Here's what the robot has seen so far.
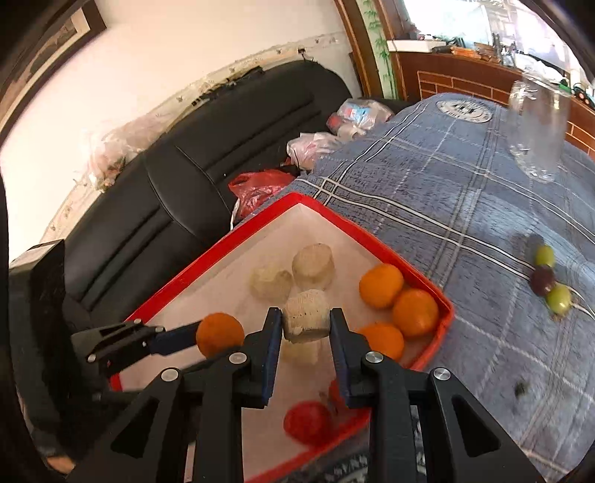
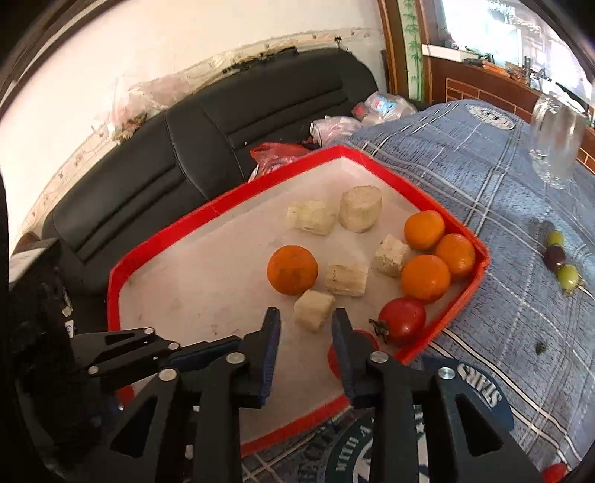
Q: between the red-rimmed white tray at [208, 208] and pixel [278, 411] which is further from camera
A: Comparing pixel [278, 411] and the red-rimmed white tray at [208, 208], the more distant object is the red-rimmed white tray at [208, 208].
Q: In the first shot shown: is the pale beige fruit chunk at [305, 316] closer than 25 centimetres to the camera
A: Yep.
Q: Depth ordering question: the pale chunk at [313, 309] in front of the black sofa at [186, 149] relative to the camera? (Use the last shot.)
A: Yep.
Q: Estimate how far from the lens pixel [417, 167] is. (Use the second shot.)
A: The depth at pixel [417, 167] is 22.8 centimetres.
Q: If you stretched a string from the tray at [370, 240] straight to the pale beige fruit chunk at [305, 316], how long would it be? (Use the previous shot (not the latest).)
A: The tray at [370, 240] and the pale beige fruit chunk at [305, 316] sit about 10.2 centimetres from each other.
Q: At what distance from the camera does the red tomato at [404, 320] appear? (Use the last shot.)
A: In camera coordinates, the red tomato at [404, 320] has a depth of 12.2 centimetres.
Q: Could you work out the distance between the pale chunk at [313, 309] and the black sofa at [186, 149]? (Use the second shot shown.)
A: The distance from the pale chunk at [313, 309] to the black sofa at [186, 149] is 83.2 centimetres.
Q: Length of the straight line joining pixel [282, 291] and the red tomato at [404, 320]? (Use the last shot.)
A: The segment joining pixel [282, 291] and the red tomato at [404, 320] has a length of 8.3 centimetres.
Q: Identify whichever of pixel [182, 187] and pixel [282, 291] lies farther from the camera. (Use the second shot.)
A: Checking pixel [182, 187] against pixel [282, 291], the farther from the camera turns out to be pixel [182, 187].
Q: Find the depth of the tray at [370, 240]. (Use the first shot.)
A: The tray at [370, 240] appears at a camera distance of 18.5 centimetres.
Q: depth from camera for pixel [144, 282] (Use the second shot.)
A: Pixel [144, 282] sits 19.5 centimetres from the camera.
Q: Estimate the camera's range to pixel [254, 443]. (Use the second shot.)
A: Pixel [254, 443] is at a depth of 9.4 centimetres.
